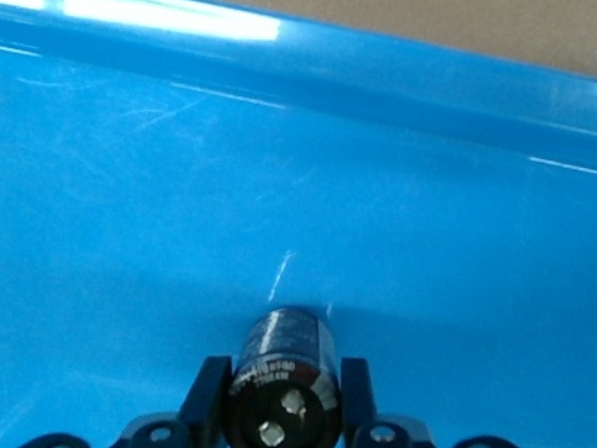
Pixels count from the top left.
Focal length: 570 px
Query: How much distance separates the camera from the capacitor located at (280, 390) (millimeters)? Tell me briefly.
Result: In camera coordinates, the capacitor located at (280, 390) has a depth of 144 mm.
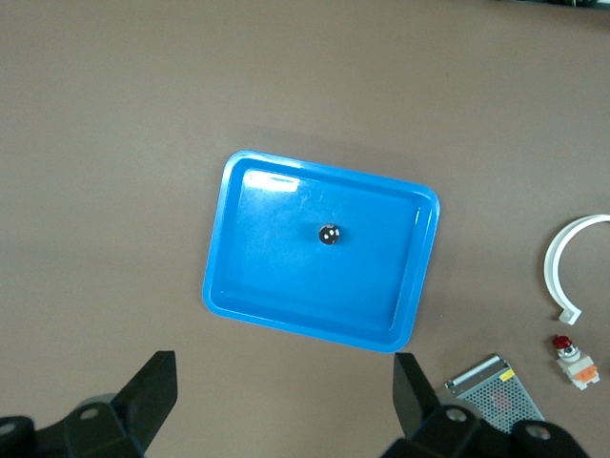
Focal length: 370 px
Query: How much distance separates the camera from the capacitor located at (329, 234) (millimeters)? Tell me briefly.
Result: In camera coordinates, the capacitor located at (329, 234) has a depth of 547 mm.
